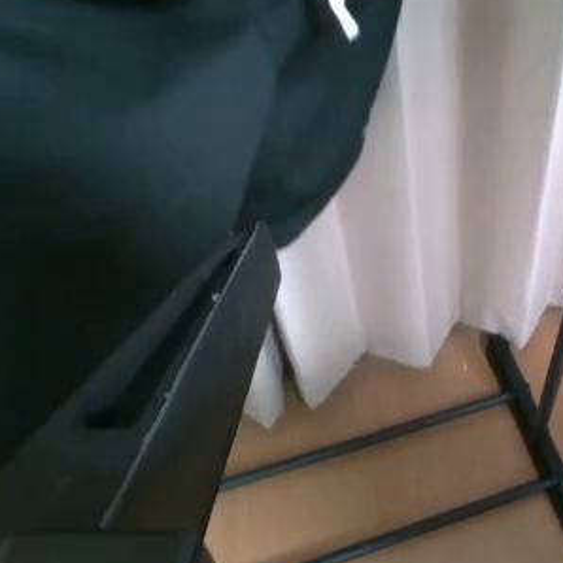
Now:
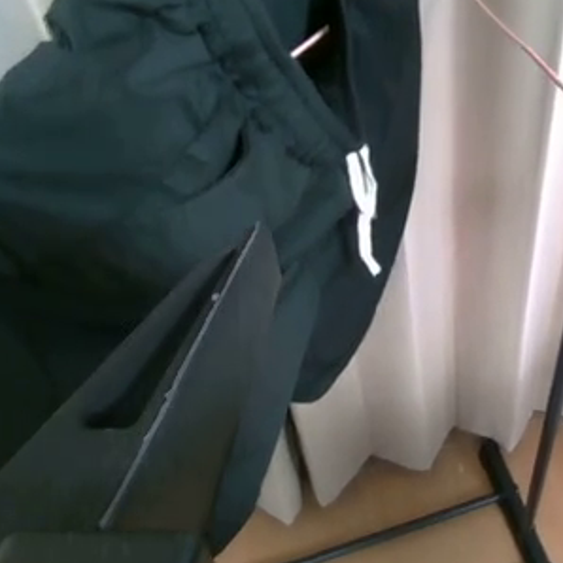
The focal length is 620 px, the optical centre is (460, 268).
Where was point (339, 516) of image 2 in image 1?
[327, 417]
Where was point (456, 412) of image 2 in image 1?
[460, 306]
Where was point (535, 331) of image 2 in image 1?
[555, 203]
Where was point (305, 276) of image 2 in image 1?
[234, 36]
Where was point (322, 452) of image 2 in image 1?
[309, 350]
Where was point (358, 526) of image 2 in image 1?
[349, 428]
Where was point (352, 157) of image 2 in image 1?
out of view
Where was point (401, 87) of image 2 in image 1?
out of view
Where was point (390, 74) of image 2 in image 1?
out of view
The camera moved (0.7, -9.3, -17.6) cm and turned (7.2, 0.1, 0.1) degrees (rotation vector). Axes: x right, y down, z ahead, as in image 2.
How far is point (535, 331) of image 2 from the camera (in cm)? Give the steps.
Match in image 1: (555, 203)
Lens distortion: small
Corrected for the turn = (555, 203) rotated by (-7.2, -0.1, -0.1) degrees = (553, 281)
Parallax in y = 281 - 331 = -50 px
Pixels from centre = 281 - 268 = 13 px
Depth = (focal length * move down - pixels from centre * move ahead) / parallax = (620 * (-9.3) - 13 * (-17.6)) / (-50) = (-5766 - (-228.8)) / (-50) = -5537.2 / (-50) = 110.7 cm
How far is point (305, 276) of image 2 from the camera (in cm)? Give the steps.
Match in image 1: (234, 36)
Lens distortion: small
Corrected for the turn = (234, 36) rotated by (-7.2, -0.1, -0.1) degrees = (241, 122)
Parallax in y = 122 - 276 = -154 px
Pixels from centre = 122 - 268 = -146 px
Depth = (focal length * move down - pixels from centre * move ahead) / parallax = (620 * (-9.3) - (-146) * (-17.6)) / (-154) = (-5766 - 2569.6) / (-154) = -8335.6 / (-154) = 54.1 cm
